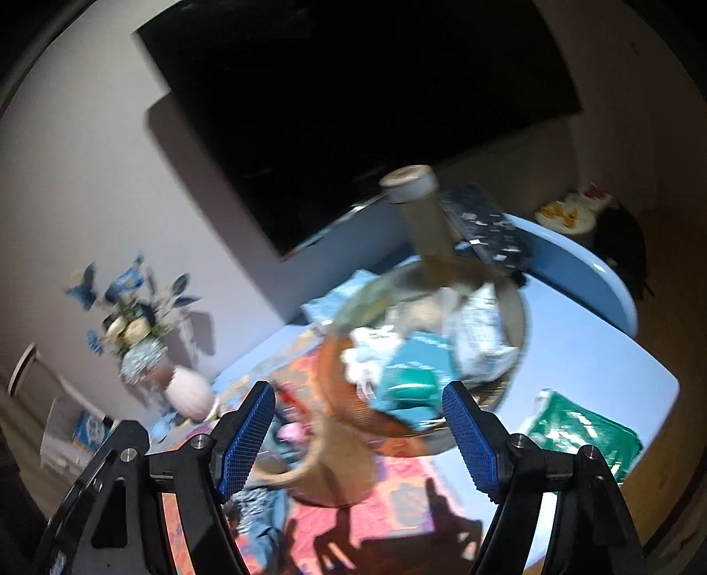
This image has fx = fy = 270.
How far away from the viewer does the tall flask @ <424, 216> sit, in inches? 14.1 in
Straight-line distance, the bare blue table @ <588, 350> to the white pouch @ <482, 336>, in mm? 155 mm
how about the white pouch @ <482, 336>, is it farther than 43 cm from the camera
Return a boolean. False
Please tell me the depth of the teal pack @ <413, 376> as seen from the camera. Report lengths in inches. 10.9 in
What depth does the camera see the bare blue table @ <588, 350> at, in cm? 24.3 cm
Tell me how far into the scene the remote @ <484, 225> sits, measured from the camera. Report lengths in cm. 35.7 cm
